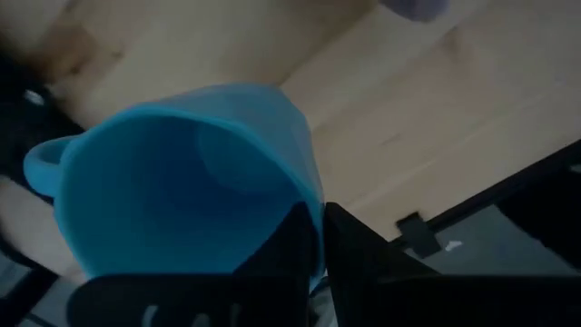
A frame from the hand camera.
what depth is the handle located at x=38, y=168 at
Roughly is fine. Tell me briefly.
The depth is 100 mm.
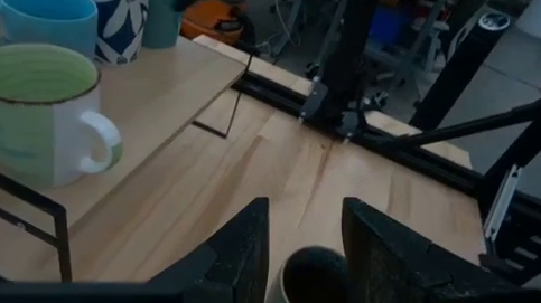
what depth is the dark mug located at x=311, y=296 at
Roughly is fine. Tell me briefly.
The depth is 437 mm.
